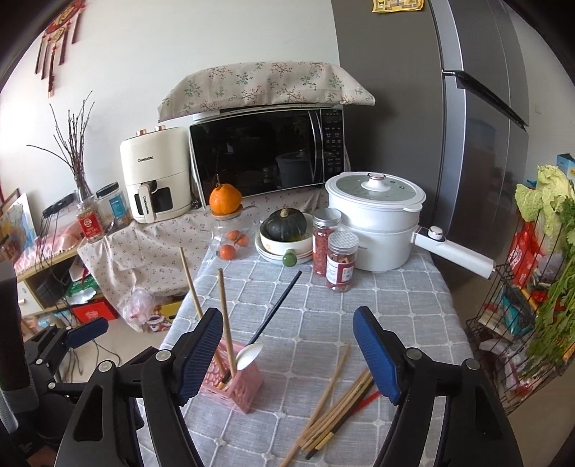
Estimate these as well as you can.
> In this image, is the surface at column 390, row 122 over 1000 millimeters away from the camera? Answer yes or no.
no
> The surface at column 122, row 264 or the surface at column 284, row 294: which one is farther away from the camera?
The surface at column 122, row 264 sits farther back.
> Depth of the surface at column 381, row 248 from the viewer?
441 millimeters, roughly.
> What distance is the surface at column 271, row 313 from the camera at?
421 millimeters.
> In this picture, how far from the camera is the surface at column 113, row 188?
I'd say 548 millimeters.
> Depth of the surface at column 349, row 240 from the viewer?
The depth is 408 millimeters.
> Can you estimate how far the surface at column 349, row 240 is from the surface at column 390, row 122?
About 512 millimeters apart.
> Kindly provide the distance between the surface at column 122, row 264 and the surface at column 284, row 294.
I'd say 578 millimeters.
